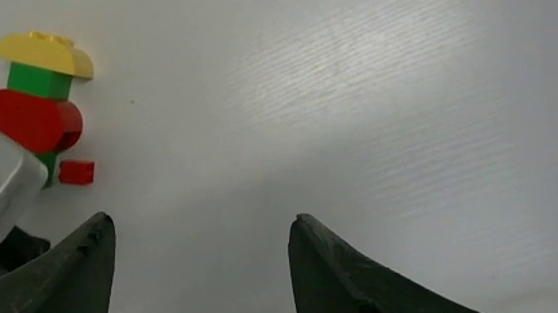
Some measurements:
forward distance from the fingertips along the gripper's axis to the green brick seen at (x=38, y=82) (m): 0.178
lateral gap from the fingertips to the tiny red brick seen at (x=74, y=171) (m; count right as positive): -0.088
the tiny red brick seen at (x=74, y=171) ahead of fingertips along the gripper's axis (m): 0.145
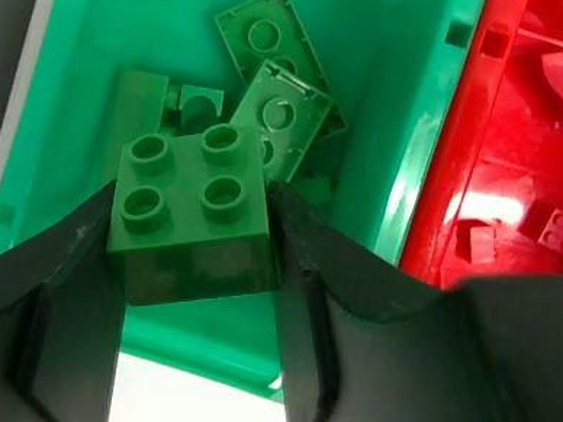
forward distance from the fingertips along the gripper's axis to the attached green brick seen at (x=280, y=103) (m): 0.061
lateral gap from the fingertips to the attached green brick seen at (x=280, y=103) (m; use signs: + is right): +0.028
